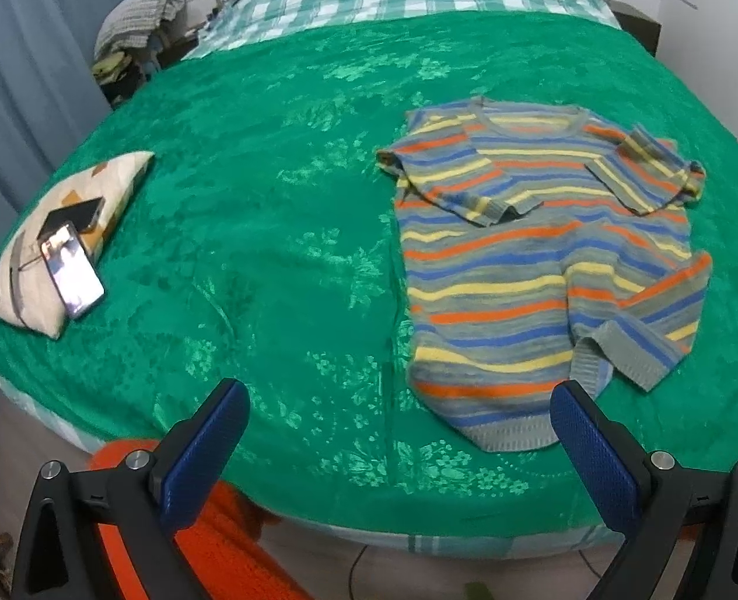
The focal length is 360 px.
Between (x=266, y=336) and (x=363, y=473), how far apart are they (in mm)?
156

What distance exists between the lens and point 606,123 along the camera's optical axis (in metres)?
0.42

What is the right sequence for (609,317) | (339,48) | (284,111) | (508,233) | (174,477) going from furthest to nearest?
1. (339,48)
2. (284,111)
3. (508,233)
4. (609,317)
5. (174,477)

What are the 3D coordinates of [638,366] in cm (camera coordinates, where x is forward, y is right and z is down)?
(22.8, 21.5, 5.7)

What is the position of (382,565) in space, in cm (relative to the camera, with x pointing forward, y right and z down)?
(72.2, 1.8, 66.0)

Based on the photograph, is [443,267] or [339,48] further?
[339,48]

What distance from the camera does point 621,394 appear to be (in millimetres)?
238

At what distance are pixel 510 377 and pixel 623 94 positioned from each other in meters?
0.60

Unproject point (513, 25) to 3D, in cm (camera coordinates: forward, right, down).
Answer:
(65.8, 34.8, -68.4)

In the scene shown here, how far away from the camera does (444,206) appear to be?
0.39m

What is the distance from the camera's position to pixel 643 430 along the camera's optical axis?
8.63 inches

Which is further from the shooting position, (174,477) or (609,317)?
(609,317)

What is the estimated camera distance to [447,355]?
256mm

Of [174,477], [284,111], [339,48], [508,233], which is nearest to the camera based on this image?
[174,477]

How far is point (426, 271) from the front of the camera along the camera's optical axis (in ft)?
1.10

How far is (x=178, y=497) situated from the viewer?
69 mm

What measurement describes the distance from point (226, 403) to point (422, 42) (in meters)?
0.83

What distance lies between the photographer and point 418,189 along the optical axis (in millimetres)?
398

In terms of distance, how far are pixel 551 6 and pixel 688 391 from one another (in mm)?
1238

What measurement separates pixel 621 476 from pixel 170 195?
61.2 centimetres

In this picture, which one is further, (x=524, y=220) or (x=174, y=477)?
(x=524, y=220)

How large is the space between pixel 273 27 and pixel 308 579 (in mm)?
1761

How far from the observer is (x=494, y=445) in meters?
0.24
